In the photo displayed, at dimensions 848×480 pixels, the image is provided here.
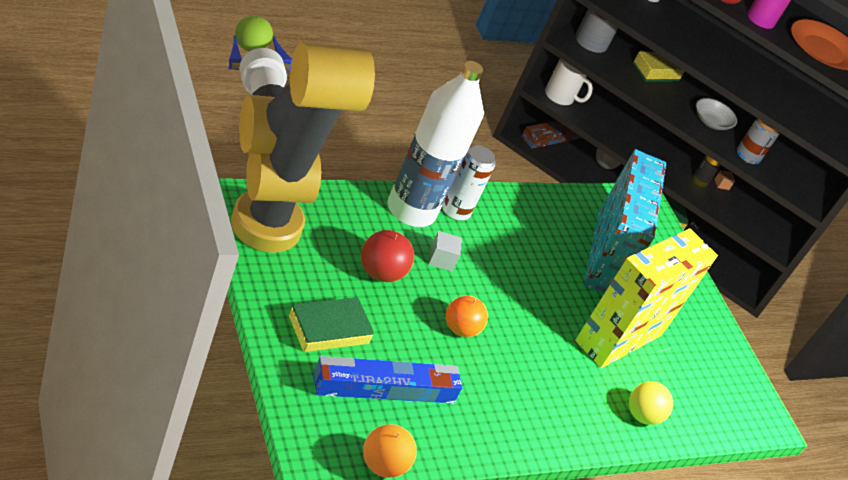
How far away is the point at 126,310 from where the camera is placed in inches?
63.61

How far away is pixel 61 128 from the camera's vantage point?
285.6cm

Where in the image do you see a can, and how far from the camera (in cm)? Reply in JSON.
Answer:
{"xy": [469, 182], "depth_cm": 206.5}

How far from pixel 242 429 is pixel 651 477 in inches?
35.25

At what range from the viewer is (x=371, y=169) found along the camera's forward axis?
309.8 centimetres

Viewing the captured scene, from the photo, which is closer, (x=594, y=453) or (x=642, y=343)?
(x=594, y=453)

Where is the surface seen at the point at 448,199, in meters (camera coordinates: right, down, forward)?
(0.042, -0.069, 2.111)

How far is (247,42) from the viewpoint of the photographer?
80.88 inches

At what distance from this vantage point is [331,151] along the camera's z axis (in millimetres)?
3097

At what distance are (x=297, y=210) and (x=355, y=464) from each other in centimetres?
45.2

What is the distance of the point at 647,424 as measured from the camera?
1920 millimetres

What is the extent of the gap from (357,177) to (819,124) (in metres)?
1.11

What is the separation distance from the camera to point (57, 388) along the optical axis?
2132 millimetres

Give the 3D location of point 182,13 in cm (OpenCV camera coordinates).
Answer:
(-63.8, -59.9, 329.0)

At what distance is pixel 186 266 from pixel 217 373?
1217mm

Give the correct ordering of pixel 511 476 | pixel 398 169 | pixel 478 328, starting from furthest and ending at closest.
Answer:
pixel 398 169 > pixel 478 328 > pixel 511 476

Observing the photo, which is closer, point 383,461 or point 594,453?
point 383,461

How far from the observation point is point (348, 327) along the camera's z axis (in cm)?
184.6

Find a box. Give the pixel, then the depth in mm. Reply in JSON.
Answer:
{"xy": [386, 380], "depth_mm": 1783}
